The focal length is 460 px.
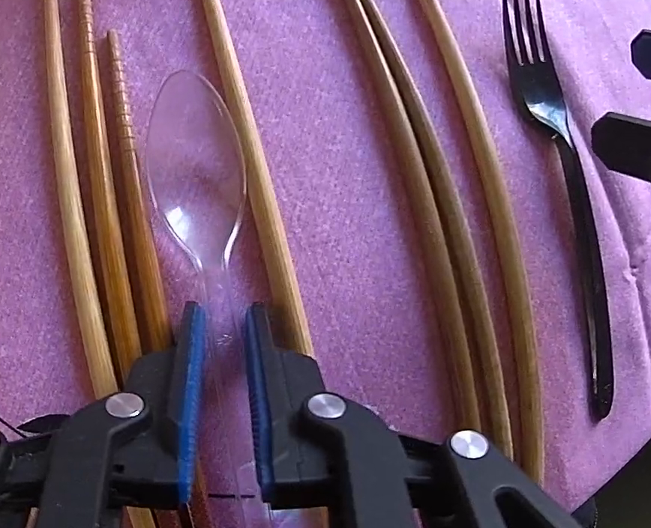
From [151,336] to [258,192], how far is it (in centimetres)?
5.1

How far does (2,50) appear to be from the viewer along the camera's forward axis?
11.3cm

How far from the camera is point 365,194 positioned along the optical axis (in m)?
0.14

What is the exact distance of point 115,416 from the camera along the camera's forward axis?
0.07 meters

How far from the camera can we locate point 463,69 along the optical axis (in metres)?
0.14

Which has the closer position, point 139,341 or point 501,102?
point 139,341

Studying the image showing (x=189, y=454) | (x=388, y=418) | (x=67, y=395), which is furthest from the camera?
(x=388, y=418)

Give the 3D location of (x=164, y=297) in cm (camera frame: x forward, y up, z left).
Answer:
(12.2, -1.0, 4.4)

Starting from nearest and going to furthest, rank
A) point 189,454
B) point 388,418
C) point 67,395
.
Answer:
point 189,454
point 67,395
point 388,418

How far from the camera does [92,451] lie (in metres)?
0.06

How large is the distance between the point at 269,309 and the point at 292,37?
0.283 feet

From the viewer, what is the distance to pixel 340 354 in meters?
0.14

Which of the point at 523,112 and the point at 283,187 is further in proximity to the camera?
the point at 523,112

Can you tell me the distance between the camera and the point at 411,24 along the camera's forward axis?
0.480 ft

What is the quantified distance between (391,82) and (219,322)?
9.1 cm

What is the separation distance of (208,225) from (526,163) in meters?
0.11

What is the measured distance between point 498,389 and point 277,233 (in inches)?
3.58

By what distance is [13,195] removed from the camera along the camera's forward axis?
115 millimetres

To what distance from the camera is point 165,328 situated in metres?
0.12

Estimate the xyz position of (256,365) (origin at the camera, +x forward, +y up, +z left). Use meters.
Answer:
(0.094, -0.021, 0.014)

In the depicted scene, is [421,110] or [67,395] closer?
[67,395]

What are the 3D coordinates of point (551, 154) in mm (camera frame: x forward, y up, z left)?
(158, 38, -88)

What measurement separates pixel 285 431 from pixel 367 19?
130 millimetres
